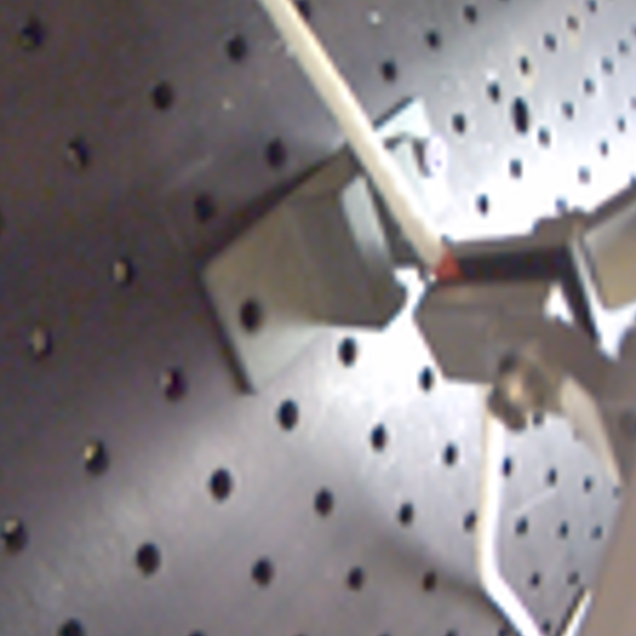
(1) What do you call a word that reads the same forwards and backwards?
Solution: A palindrome
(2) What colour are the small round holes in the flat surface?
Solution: Black
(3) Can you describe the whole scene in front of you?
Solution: A grey metal surface with a regular grid of dark holes fills the background, brightly lit in places. An angled grey metal piece rests on it near the middle, with a pale rod or cable coming down from the top. More metal parts, including one with a round screw-like fastener, are on the right.
(4) what is distance of the grey bracket fixture at pixel (312, 266) to the camera
Use a full sentence.
Solution: The grey bracket fixture at pixel (312, 266) is at a depth of 16.9 centimeters.
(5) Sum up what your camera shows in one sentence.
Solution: It is a blurry close-up of angled metal parts and a pale rod or cable with a reddish tip over a grey surface full of holes.
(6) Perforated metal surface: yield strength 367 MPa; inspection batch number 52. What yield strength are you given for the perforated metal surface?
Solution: Its yield strength is given as 367 MPa.
